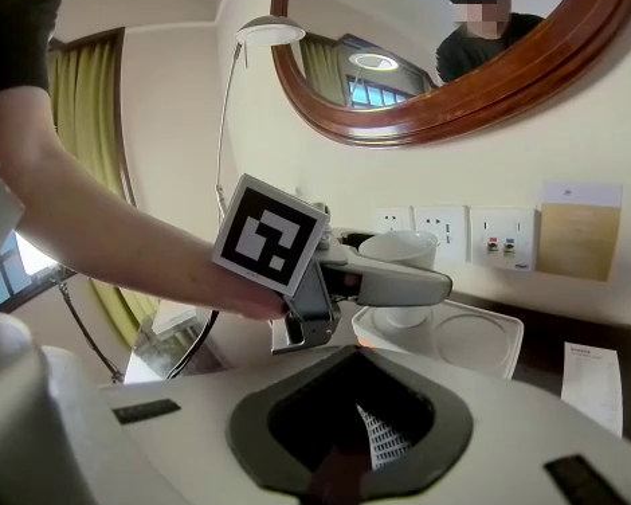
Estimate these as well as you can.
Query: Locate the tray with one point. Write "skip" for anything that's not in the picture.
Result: (474,344)
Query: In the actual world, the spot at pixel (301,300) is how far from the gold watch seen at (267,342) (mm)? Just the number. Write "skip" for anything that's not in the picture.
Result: skip
